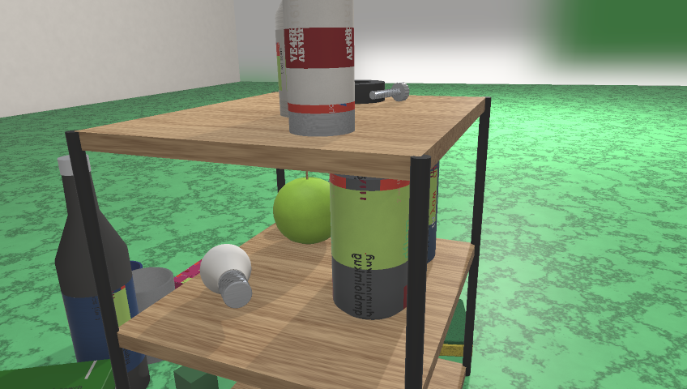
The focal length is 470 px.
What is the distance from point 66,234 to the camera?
0.520 m

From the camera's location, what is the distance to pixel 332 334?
1.282 feet

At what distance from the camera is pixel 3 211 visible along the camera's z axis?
1264mm

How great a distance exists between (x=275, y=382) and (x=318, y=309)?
0.094 m

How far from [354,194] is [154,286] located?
1.482 feet

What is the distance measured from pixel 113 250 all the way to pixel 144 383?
18.7 cm

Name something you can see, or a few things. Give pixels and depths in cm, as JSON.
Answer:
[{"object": "jar", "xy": [369, 245], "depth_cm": 38.2}, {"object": "bulb", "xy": [228, 274], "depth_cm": 42.0}, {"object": "bolt", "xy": [395, 92], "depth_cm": 47.4}]

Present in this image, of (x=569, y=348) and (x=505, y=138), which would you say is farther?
(x=505, y=138)

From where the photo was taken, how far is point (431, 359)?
1.173ft

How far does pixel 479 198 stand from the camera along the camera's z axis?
1.763 feet

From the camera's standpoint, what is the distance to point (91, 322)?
534 mm

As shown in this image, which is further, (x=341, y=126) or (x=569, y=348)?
(x=569, y=348)

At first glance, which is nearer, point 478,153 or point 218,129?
point 218,129

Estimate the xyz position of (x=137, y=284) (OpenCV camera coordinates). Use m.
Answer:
(-0.298, 0.130, 0.684)

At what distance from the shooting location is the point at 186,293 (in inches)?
18.07

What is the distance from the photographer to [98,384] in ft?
1.659

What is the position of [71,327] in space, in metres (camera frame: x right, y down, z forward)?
(-0.312, 0.152, 0.543)

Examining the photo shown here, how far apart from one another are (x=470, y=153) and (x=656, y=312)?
3.683 ft
